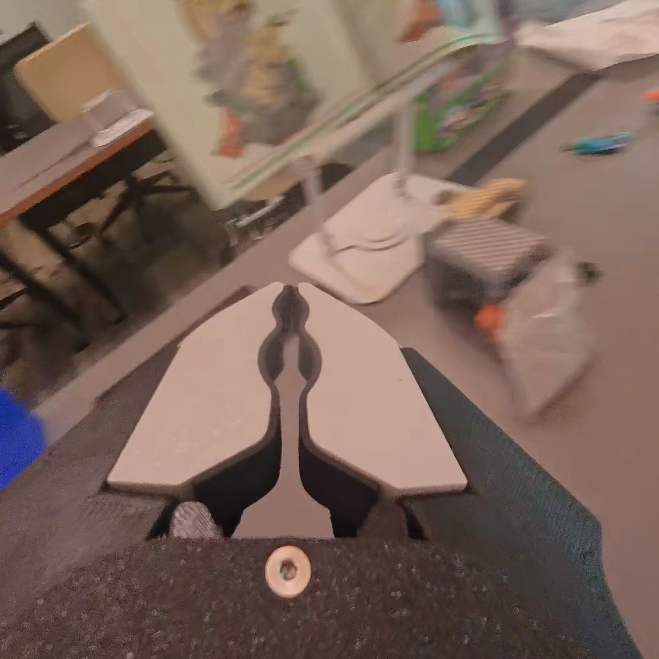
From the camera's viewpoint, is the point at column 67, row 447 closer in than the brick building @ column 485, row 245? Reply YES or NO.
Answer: YES
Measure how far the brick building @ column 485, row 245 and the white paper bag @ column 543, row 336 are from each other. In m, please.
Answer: 0.085 metres or so.
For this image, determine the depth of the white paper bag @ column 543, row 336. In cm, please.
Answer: Roughly 29.0 centimetres from the viewpoint.
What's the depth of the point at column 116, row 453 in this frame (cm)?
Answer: The depth is 6.5 centimetres.
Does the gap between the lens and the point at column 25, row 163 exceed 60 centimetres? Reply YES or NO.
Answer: YES
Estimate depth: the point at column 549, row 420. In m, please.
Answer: I'd say 0.324 metres.
